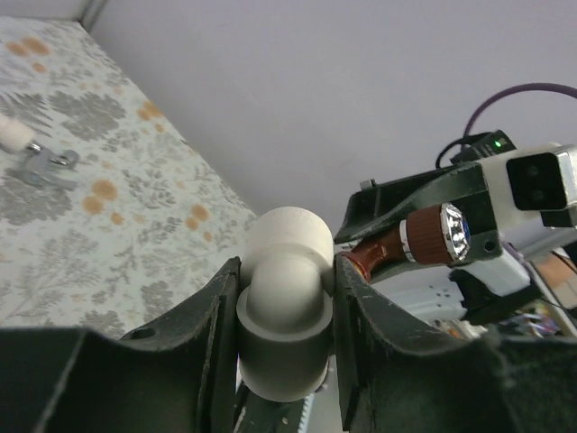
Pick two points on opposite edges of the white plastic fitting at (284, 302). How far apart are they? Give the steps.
Physical size ≈ 7.3 cm
Edges: (282, 401), (287, 208)
Size in the image = √((287 − 282)² + (401 − 208)²) = 193 px
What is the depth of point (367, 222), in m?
0.248
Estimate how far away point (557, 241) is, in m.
0.749
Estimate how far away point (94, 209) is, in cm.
52.7
